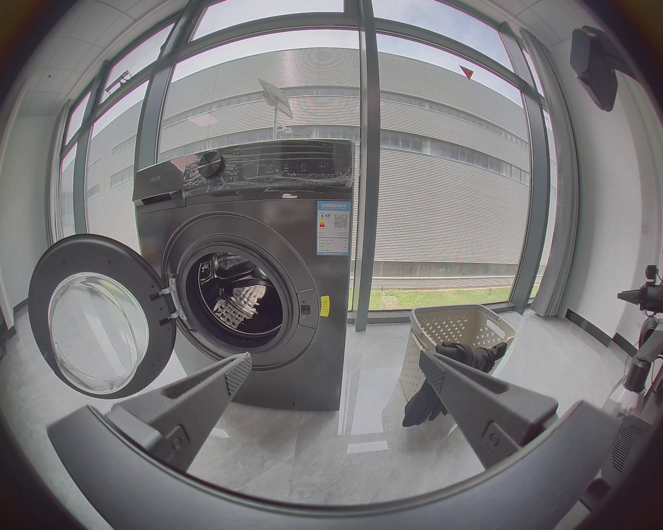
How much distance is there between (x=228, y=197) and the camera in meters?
0.328

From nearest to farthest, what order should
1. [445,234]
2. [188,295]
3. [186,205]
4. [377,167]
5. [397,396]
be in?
[186,205]
[188,295]
[397,396]
[377,167]
[445,234]

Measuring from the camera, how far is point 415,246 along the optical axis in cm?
102.9

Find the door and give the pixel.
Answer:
[104, 316]

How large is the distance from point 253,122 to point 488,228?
1658 millimetres

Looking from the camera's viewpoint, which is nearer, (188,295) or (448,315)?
(188,295)

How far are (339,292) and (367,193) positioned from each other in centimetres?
59.9

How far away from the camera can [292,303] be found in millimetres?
415

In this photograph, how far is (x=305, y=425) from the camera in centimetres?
50.0

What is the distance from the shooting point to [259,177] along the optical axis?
1.028 ft

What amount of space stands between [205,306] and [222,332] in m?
0.097

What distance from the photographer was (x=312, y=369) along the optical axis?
0.469m

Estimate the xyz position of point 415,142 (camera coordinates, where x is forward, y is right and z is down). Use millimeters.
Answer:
(830, 477, -690)

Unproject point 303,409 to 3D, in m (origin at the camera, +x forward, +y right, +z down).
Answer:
(0.538, -0.101, 0.523)

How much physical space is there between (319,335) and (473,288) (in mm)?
1338

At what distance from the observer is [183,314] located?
1.395ft

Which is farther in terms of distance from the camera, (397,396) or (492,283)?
(492,283)

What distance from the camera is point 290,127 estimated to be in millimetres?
816
